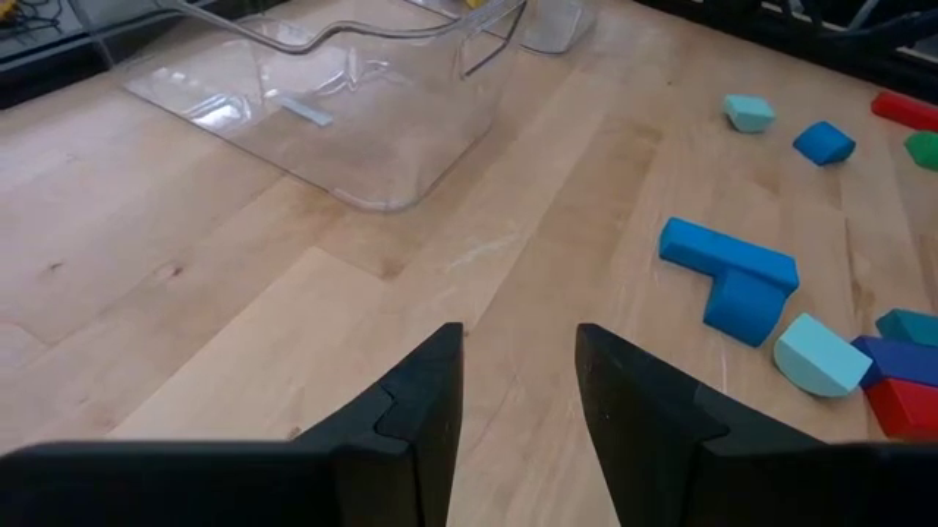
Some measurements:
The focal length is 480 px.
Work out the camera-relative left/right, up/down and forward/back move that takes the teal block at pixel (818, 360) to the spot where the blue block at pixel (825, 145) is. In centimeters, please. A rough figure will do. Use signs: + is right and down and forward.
(12, -14, 15)
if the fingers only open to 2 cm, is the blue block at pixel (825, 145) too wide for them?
yes
